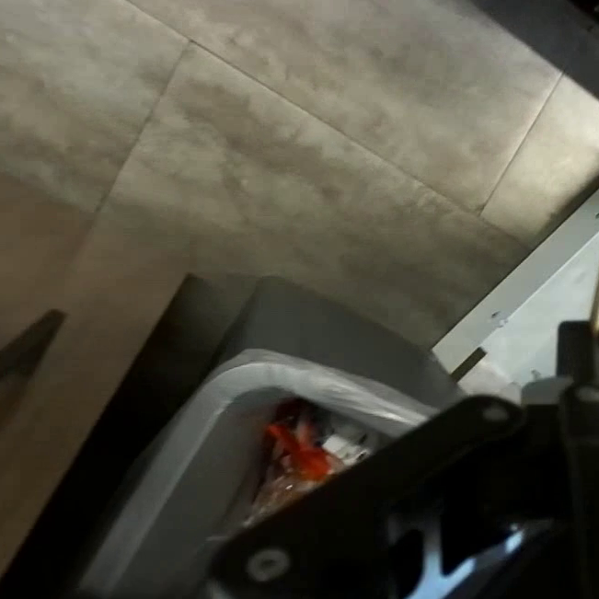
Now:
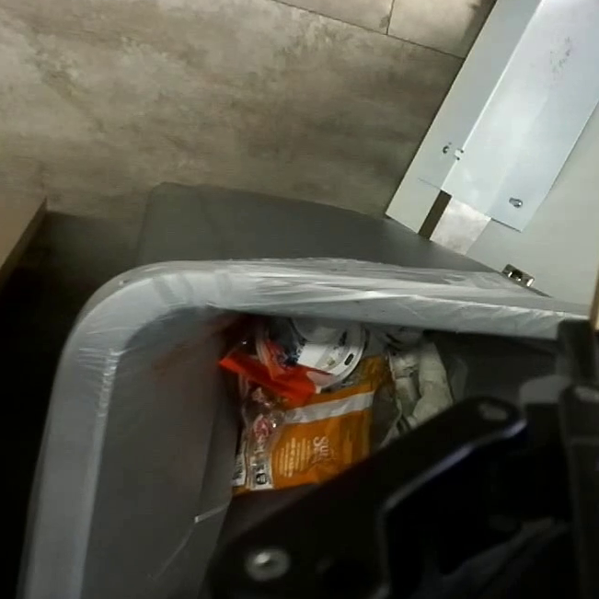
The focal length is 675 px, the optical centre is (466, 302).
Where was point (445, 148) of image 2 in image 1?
[494, 315]
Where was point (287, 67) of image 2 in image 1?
[395, 219]
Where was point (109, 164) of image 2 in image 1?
[242, 250]
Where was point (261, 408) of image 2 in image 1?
[284, 471]
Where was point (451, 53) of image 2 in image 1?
[523, 244]
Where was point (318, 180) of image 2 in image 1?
[389, 308]
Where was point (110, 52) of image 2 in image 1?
[275, 175]
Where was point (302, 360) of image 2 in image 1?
[327, 445]
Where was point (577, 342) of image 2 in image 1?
on the gripper
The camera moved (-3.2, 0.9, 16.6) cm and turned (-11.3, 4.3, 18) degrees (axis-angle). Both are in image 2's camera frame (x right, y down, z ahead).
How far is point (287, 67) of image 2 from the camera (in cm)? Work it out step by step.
Match in image 1: (395, 219)
Lens distortion: small
Corrected for the turn = (395, 219) rotated by (11.3, -4.3, -18) degrees = (295, 115)
Parallax in y = 115 − 67 = 48 px
Pixels from centre = 115 − 302 = -187 px
Depth = (focal length × move down − pixels from centre × move ahead) ÷ parallax = (675 × 0.9 − (-187) × 16.6) ÷ 48 = (607.5 − (-3104.2)) ÷ 48 = 3711.7 ÷ 48 = 77.3 cm
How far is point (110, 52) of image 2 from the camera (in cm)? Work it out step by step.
Match in image 1: (275, 175)
Lens distortion: small
Corrected for the turn = (275, 175) rotated by (11.3, -4.3, -18) degrees = (154, 107)
Parallax in y = 107 − 52 = 55 px
Pixels from centre = 107 − 302 = -195 px
Depth = (focal length × move down − pixels from centre × move ahead) ÷ parallax = (675 × 0.9 − (-195) × 16.6) ÷ 55 = (607.5 − (-3237)) ÷ 55 = 3844.5 ÷ 55 = 69.9 cm
